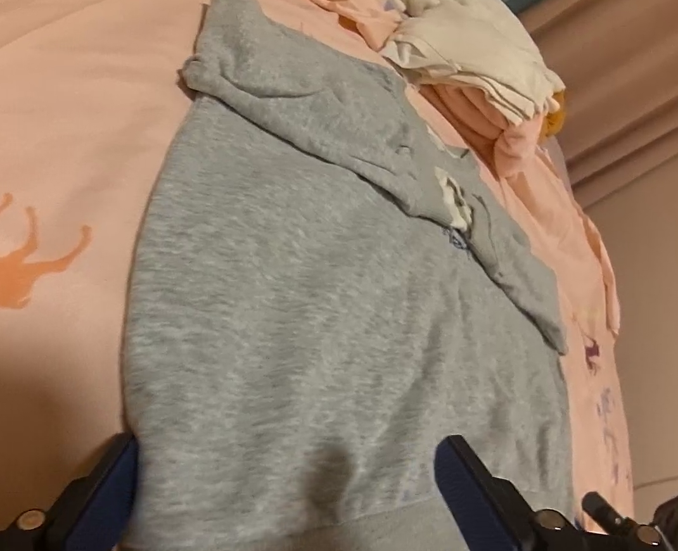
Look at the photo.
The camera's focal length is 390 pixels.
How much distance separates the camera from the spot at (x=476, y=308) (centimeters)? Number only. 28.7
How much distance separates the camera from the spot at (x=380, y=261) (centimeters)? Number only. 21.7
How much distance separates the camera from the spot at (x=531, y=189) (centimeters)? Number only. 65.5
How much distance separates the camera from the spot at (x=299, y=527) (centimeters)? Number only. 10.6
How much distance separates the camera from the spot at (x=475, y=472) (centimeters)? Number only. 8.8
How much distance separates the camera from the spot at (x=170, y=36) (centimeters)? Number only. 20.2
